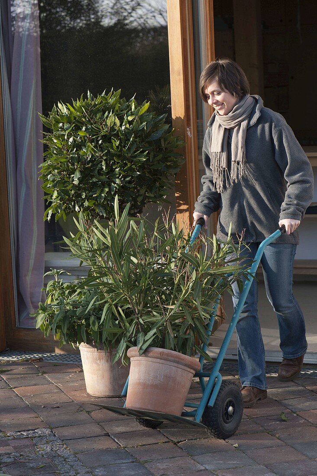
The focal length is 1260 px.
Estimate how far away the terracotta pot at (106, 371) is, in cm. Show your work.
Endpoints: (102, 350), (102, 397)
Physical size ≈ 26.7 cm
Size in pixels = 397 − 350 = 47 px
Distance from the camera = focal length × physical size / size in pixels = 1260 × 26.7 / 47 = 715.8 cm
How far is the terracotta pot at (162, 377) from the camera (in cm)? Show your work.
Endpoints: (129, 369), (199, 369)
Physical size ≈ 30.8 cm
Size in pixels = 199 − 129 = 70 px
Distance from the camera = focal length × physical size / size in pixels = 1260 × 30.8 / 70 = 554.4 cm
